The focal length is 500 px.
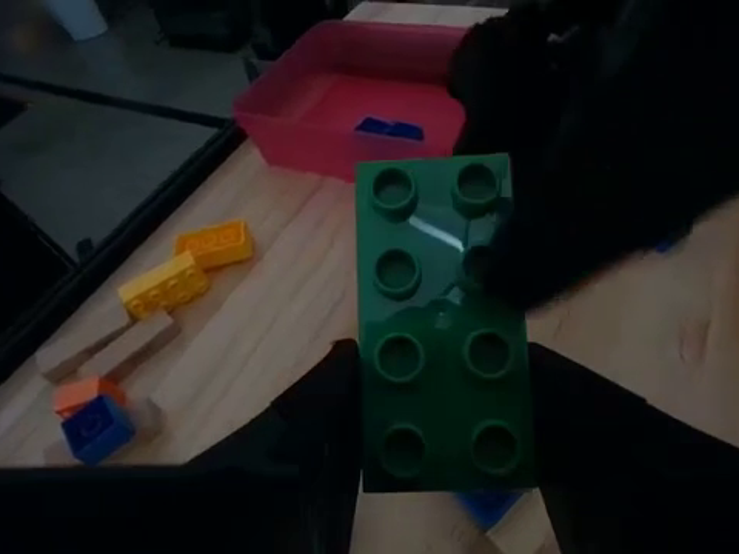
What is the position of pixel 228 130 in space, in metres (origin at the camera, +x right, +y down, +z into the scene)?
(-0.157, -0.165, 0.571)

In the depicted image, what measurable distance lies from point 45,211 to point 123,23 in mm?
1771

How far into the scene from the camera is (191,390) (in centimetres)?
37.7

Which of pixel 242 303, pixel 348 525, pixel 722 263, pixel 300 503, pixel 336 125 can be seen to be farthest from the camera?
pixel 336 125

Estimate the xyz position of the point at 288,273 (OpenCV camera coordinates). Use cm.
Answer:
(-6.8, -0.3, 43.1)

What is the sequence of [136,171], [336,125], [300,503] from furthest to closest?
[136,171], [336,125], [300,503]

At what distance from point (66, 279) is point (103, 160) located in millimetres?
2085

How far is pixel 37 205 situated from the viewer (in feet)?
7.045

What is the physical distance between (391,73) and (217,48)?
2.500 meters

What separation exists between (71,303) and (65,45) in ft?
11.523

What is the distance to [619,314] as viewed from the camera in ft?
1.113

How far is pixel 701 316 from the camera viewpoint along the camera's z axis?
32.5cm

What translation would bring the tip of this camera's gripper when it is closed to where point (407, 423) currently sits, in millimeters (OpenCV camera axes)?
(-10, 7, -18)

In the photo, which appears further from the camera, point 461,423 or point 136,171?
point 136,171

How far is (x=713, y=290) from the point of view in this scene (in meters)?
0.335

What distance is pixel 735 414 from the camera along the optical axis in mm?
281

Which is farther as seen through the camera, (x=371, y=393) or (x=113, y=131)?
(x=113, y=131)

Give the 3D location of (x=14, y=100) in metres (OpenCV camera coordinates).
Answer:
(-1.941, -0.967, 2.842)

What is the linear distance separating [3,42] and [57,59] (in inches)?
27.75

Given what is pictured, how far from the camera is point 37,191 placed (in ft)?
7.243

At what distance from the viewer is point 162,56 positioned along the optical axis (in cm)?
284.0

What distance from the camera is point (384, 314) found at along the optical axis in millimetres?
97

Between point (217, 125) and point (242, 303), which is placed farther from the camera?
point (217, 125)

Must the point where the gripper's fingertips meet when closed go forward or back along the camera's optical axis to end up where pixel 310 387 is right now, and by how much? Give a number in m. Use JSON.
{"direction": "back", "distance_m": 0.027}

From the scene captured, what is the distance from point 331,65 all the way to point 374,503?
1.632 feet

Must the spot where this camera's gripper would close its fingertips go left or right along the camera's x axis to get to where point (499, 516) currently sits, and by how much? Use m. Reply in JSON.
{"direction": "right", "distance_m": 0.052}

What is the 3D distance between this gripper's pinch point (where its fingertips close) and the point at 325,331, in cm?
28.1
